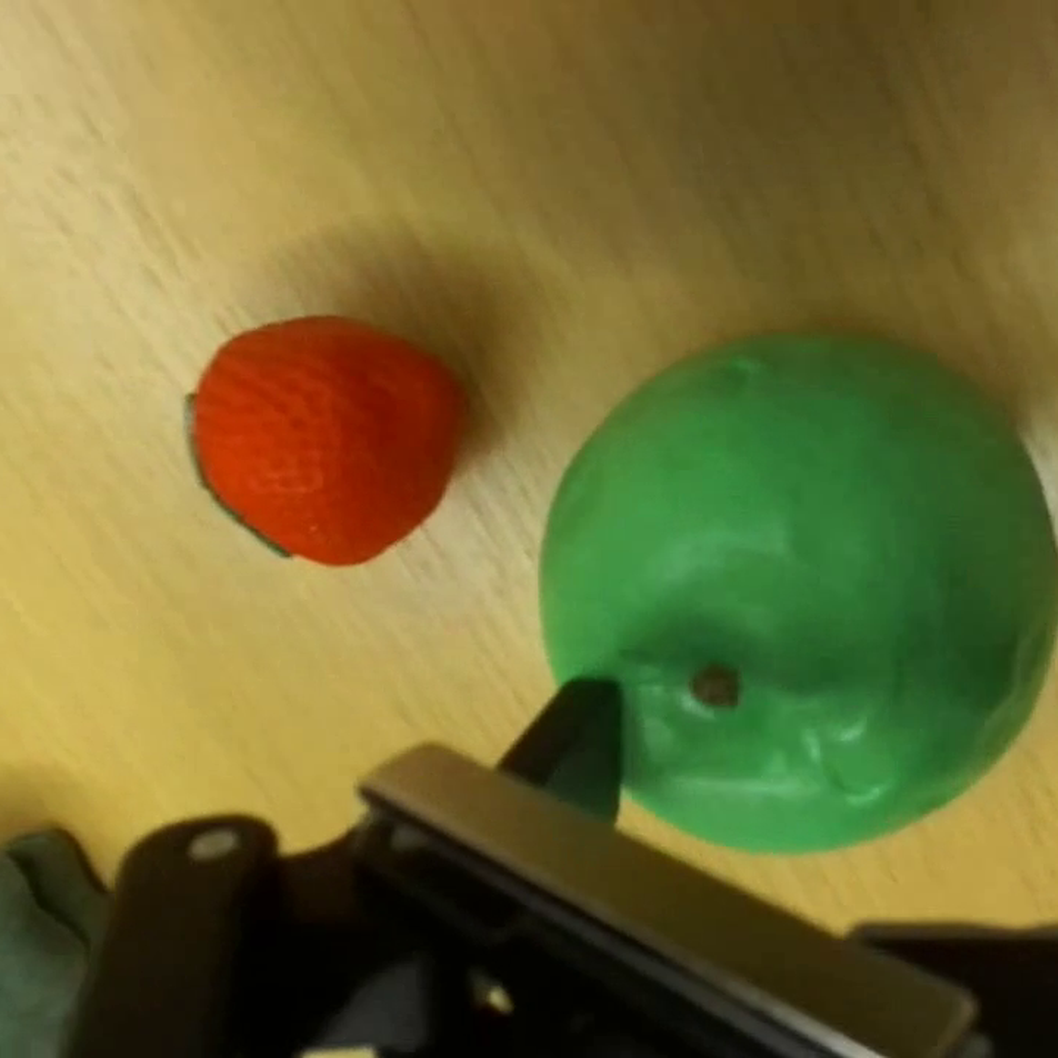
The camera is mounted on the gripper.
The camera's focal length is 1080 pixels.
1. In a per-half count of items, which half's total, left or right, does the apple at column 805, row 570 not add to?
left
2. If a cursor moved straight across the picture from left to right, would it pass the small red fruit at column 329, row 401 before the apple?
yes
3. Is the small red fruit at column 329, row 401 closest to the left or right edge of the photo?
left
